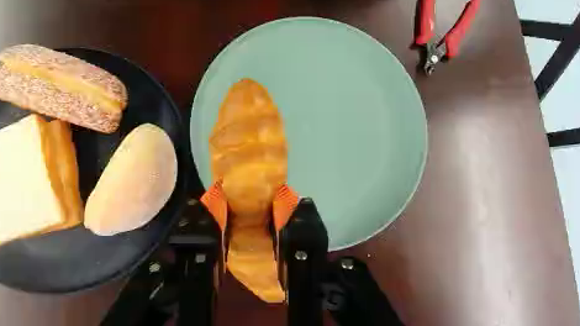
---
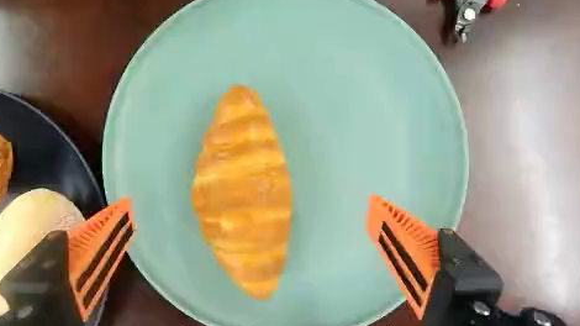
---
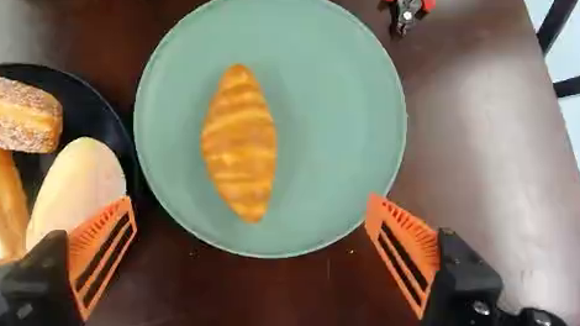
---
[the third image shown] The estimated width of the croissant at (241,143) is sixty-eight millimetres.
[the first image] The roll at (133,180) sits two hundred sixty-nine millimetres from the camera.
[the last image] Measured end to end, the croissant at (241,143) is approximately one hundred thirty-eight millimetres.
